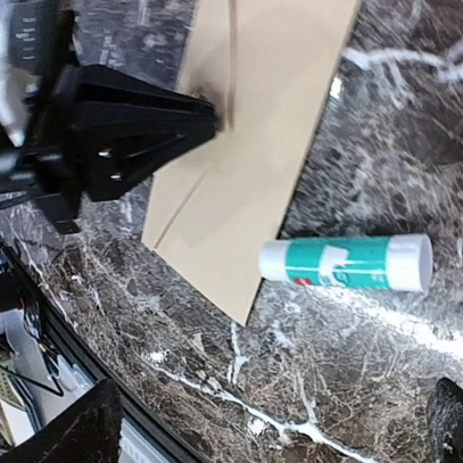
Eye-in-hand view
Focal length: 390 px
### The teal-collared bottle at (x=396, y=262) — how much sideways and how much up or down to line up (cm)?
4.9 cm right and 0.2 cm up

### would 3 cm of forward travel leave the gripper short of the teal-collared bottle at (x=396, y=262)
(yes/no)
yes

### how far up or down should you move the gripper, in its own frame, to line up on the envelope at (x=278, y=6) (cm)?
10.2 cm up

### How far forward, along the gripper's axis, is the envelope at (x=278, y=6) from the tips of the jaws (cm)?
approximately 15.8 cm

